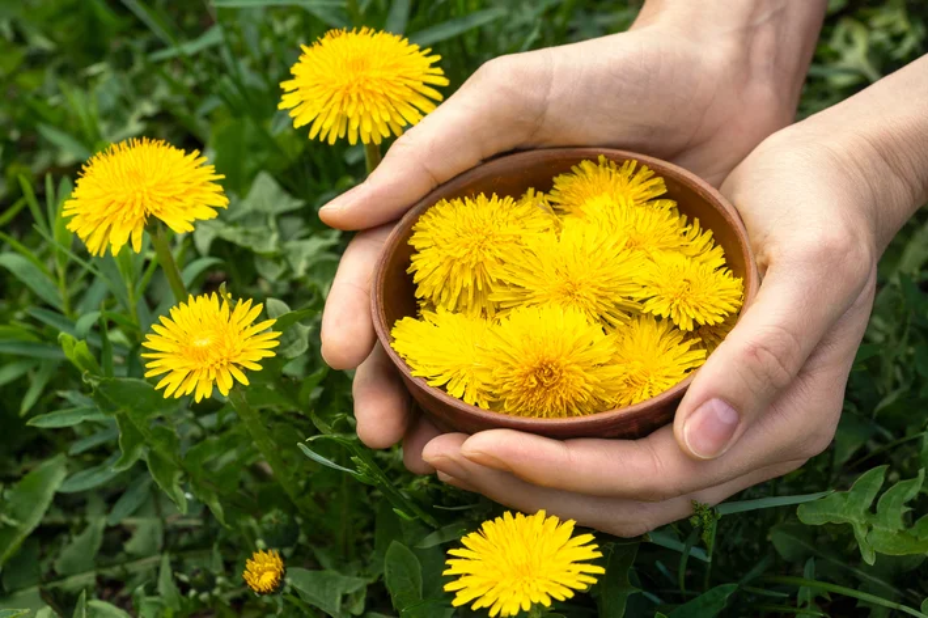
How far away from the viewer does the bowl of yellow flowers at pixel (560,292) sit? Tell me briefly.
Around 443 mm.
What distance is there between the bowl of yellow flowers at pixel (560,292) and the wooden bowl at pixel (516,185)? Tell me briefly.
Just about 66 mm.
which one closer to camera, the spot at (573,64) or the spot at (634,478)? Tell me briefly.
Going with the spot at (634,478).
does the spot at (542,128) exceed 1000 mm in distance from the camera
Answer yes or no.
No
